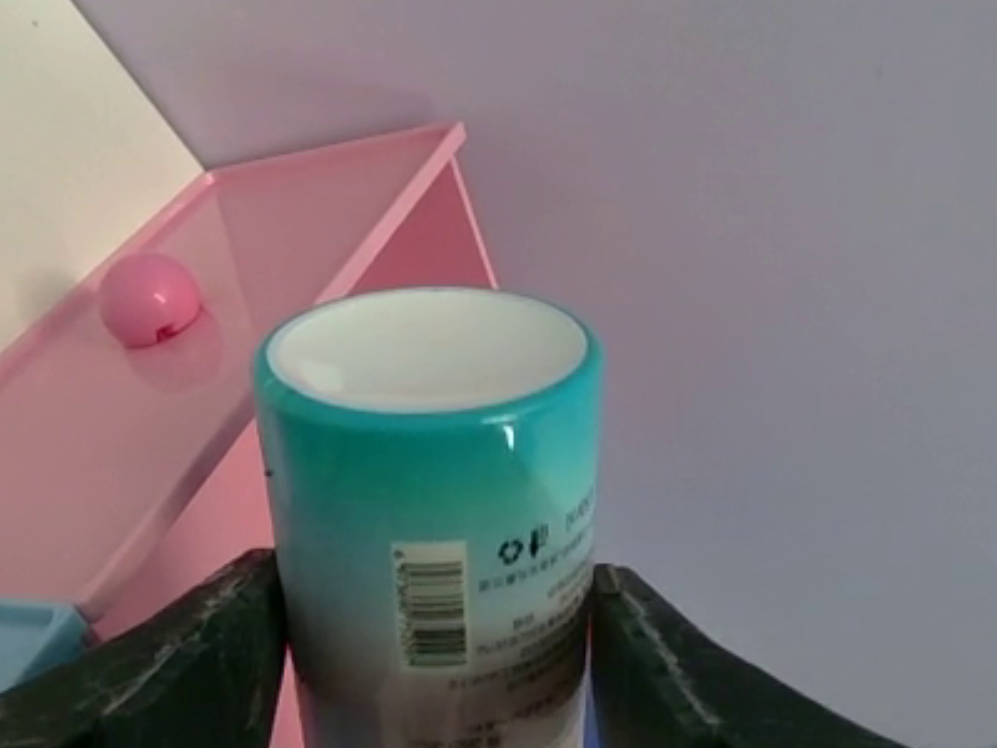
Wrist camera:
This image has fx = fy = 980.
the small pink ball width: 0.019 meters
